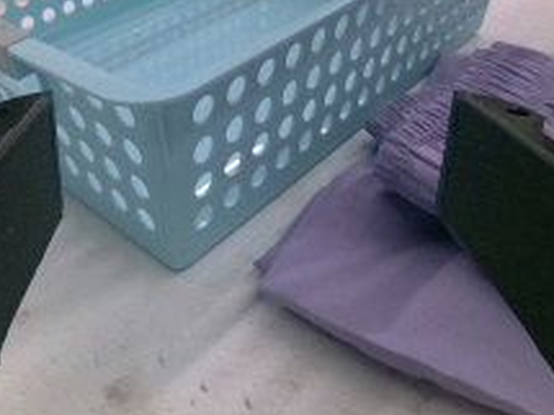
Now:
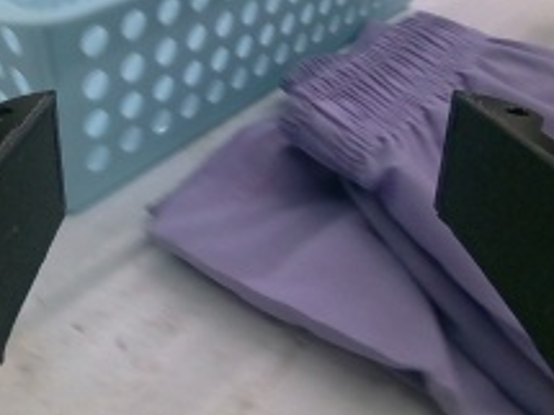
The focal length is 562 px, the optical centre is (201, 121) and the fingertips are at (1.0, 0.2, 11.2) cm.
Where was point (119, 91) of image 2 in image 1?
[223, 152]
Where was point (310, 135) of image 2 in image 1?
[410, 181]
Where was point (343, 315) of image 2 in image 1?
[471, 366]
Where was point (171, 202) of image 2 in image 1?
[277, 255]
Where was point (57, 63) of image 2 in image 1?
[171, 134]
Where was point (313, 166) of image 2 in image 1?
[413, 210]
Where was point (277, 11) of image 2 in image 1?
[359, 57]
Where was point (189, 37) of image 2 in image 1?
[283, 93]
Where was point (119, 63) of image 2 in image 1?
[224, 126]
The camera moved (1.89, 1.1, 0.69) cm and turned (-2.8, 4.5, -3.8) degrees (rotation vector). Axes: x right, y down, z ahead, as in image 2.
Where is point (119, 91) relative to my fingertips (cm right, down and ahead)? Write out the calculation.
Same point in image 1: (223, 152)
Lens distortion: small
Without the rotation = (223, 152) rotated by (2.8, -4.5, 3.8) degrees = (178, 124)
Disparity in x = 178 − 119 = 59 px
Pixels from centre = 178 − 201 = -23 px
Depth = (focal length × move right − pixels from centre × move ahead) ÷ disparity = (562 × 1.89 − (-23) × 0.69) ÷ 59 = (1062.18 − (-15.87)) ÷ 59 = 1078.05 ÷ 59 = 18.3 cm
Right of the camera = (x − centre x) × depth ÷ focal length = (119 − 201) × 18.3 ÷ 562 = -2.7 cm
Down from the camera = (y − centre y) × depth ÷ focal length = (91 − 121) × 18.3 ÷ 562 = -1.0 cm
Offset = (right, down, depth) − fingertips = (-2.7, -1.0, 18.3) − (1.0, 0.2, 11.2) = (-3.7, -1.2, 7.1) cm
Is that point where the fingertips would close? no
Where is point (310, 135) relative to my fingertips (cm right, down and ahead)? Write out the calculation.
Same point in image 1: (410, 181)
Lens distortion: small
Without the rotation = (410, 181) rotated by (2.8, -4.5, 3.8) degrees = (357, 164)
Disparity in x = 357 − 310 = 47 px
Pixels from centre = 357 − 201 = 156 px
Depth = (focal length × move right − pixels from centre × move ahead) ÷ disparity = (562 × 1.89 − 156 × 0.69) ÷ 47 = (1062.18 − 107.64) ÷ 47 = 954.54 ÷ 47 = 20.3 cm
Right of the camera = (x − centre x) × depth ÷ focal length = (310 − 201) × 20.3 ÷ 562 = 3.9 cm
Down from the camera = (y − centre y) × depth ÷ focal length = (135 − 121) × 20.3 ÷ 562 = 0.5 cm
Offset = (right, down, depth) − fingertips = (3.9, 0.5, 20.3) − (1.0, 0.2, 11.2) = (2.9, 0.3, 9.1) cm
Is that point where the fingertips would close? no
